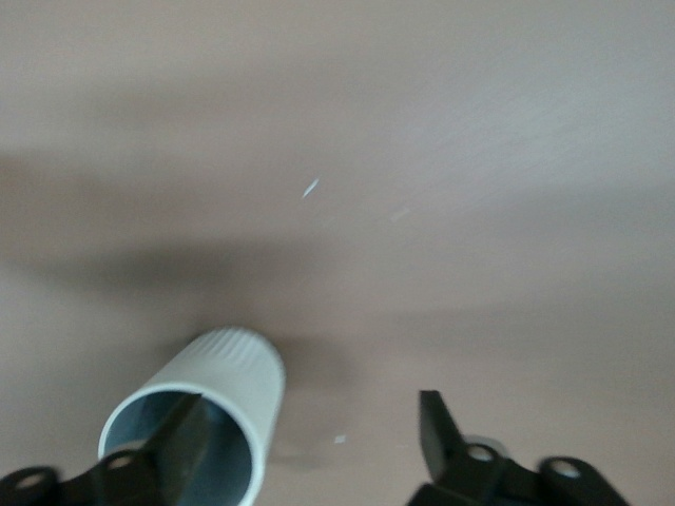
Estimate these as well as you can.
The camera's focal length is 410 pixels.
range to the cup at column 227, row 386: 21.5 cm
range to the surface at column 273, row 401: 25.4 cm
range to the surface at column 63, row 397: 30.0 cm
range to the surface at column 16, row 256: 28.7 cm
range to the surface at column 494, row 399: 29.8 cm
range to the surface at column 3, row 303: 29.1 cm
